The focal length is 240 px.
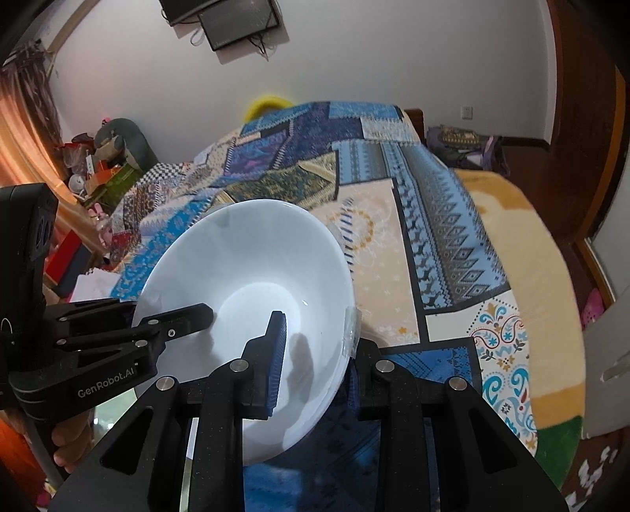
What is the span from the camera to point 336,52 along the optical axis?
95.4cm

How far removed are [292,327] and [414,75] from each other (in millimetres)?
1547

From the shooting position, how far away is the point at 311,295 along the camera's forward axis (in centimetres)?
13.2

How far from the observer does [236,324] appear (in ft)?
0.492

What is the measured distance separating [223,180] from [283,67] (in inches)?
41.07

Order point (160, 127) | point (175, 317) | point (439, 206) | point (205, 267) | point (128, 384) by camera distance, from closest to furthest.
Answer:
1. point (128, 384)
2. point (175, 317)
3. point (205, 267)
4. point (439, 206)
5. point (160, 127)

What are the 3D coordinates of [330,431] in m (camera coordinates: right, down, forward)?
(0.016, 0.123, 0.145)

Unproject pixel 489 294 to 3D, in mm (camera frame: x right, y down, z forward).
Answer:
(149, 27, 158)

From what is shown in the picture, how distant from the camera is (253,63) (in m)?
1.005

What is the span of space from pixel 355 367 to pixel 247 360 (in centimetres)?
3.8

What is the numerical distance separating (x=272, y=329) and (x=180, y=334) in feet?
0.234

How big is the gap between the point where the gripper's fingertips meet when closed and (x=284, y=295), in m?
0.027

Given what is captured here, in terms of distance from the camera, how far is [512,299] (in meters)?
0.142

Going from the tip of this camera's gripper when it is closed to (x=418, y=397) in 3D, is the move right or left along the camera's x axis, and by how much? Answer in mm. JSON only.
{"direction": "right", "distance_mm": 32}

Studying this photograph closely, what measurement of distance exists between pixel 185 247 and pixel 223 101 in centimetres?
147.0

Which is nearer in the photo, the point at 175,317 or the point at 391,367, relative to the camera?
the point at 391,367

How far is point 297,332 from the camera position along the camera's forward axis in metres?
0.132

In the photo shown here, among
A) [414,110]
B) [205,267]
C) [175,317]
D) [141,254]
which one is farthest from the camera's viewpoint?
[414,110]

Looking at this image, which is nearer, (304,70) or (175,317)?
(175,317)

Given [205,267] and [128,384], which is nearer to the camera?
[128,384]

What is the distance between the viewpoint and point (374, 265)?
0.241 m

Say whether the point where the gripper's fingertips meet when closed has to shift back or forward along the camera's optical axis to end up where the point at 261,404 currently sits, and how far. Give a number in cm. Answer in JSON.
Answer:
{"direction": "back", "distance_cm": 6.7}

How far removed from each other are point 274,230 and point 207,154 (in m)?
0.761

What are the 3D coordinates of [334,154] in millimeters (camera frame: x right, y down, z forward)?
(51, -210, 443)

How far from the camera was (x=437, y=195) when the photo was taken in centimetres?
23.9

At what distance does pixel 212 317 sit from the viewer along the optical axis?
157mm

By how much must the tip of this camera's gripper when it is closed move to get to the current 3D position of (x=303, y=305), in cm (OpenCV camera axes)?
(-0.4, -1.2, 0.6)
